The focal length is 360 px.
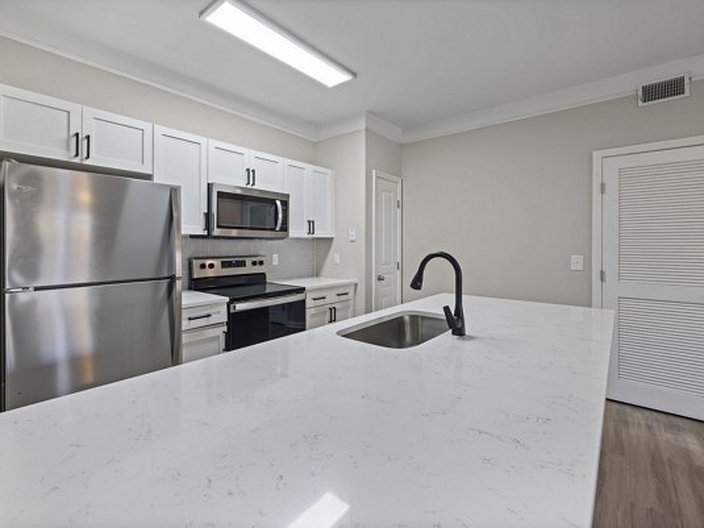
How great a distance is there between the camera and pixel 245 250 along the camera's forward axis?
11.2 feet

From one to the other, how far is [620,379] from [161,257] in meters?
3.57

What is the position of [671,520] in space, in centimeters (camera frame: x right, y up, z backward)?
(151, -122, -175)

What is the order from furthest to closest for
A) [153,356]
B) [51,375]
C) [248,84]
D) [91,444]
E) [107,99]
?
[248,84] → [107,99] → [153,356] → [51,375] → [91,444]

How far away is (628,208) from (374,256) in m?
2.18

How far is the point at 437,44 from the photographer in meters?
2.44

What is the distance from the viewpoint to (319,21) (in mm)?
2177

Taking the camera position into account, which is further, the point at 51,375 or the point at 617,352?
the point at 617,352

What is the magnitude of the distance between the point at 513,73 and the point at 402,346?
7.74 feet

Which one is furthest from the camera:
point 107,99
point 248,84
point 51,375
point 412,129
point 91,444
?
point 412,129

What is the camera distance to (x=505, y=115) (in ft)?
11.3

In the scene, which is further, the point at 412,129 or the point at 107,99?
the point at 412,129

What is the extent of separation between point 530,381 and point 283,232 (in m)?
2.64

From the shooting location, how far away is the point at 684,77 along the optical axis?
2681mm

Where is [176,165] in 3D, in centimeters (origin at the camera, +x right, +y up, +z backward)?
(-128, 72, -259)

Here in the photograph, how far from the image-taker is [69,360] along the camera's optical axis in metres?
1.73

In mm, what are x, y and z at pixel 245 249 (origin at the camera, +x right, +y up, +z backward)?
(-1024, 139, -3414)

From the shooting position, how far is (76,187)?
175cm

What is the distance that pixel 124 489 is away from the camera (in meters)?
0.53

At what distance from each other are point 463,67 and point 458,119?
3.31ft

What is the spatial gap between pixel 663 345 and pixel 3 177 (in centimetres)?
428

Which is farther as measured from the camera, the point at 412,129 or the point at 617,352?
the point at 412,129

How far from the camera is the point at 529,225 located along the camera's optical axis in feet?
11.1
